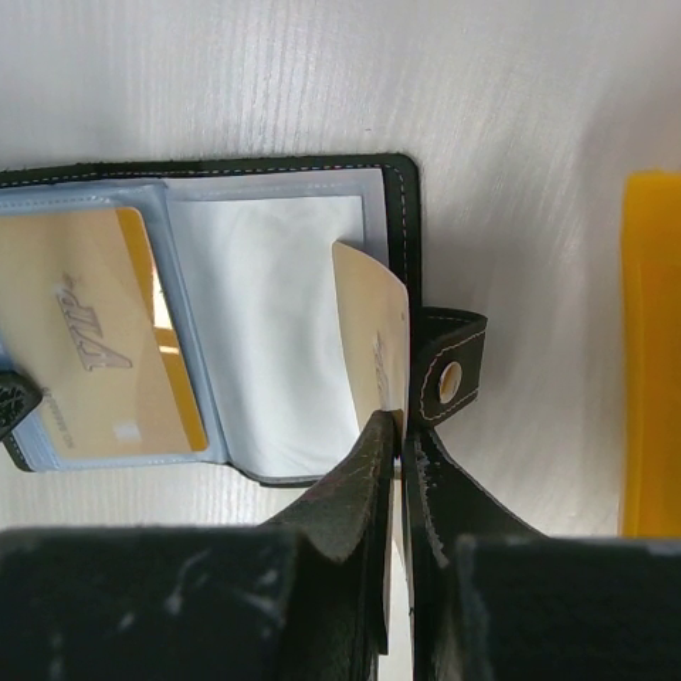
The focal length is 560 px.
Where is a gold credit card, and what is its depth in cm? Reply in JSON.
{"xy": [68, 280], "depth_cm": 17.3}
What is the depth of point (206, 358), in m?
0.173
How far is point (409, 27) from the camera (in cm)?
12.9
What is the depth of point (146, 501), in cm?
22.1
